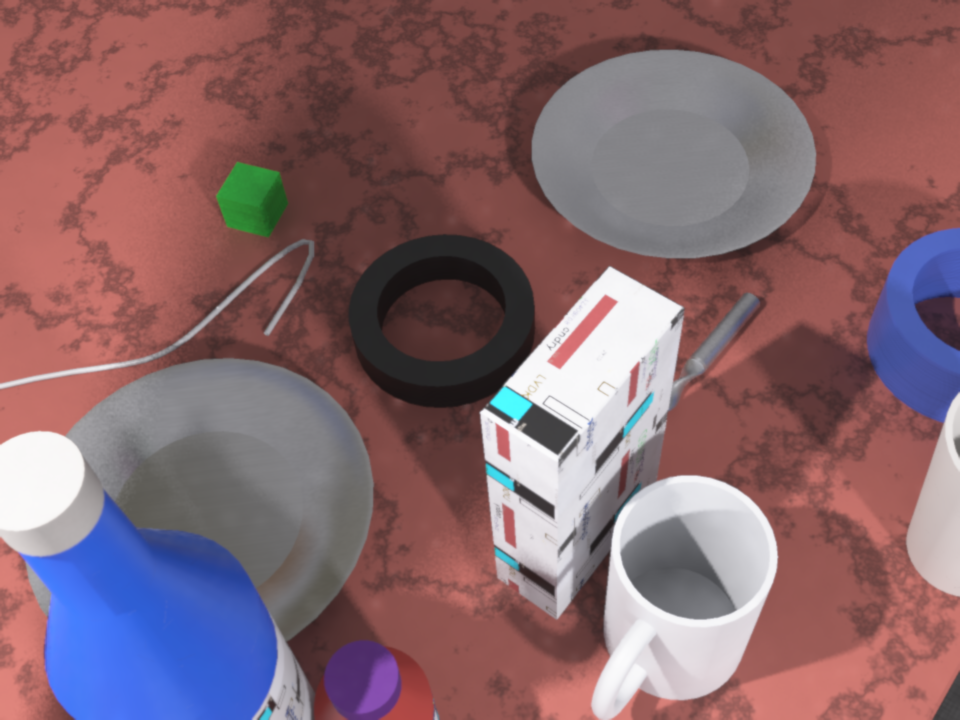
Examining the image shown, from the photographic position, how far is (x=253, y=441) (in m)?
0.662

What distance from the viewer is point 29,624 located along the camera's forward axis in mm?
613

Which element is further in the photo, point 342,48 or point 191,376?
point 342,48

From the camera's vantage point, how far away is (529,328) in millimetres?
670

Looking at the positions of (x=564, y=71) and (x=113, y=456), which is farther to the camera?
(x=564, y=71)

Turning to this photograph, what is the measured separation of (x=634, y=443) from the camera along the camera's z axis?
0.541 m

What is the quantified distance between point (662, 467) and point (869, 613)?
0.130 m

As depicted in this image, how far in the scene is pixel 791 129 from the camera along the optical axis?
75.3 centimetres

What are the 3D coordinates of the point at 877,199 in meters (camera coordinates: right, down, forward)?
(0.253, -0.102, 0.740)

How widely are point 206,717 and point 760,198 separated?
0.485 metres

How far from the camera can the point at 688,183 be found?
29.53 inches

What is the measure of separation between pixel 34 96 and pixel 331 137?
0.733 ft

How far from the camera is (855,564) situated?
23.91 inches

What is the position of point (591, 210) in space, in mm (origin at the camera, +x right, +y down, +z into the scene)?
(70, -94, 732)

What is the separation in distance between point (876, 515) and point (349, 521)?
0.924 feet

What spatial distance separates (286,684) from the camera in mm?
456

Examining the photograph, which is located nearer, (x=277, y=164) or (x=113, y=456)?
(x=113, y=456)
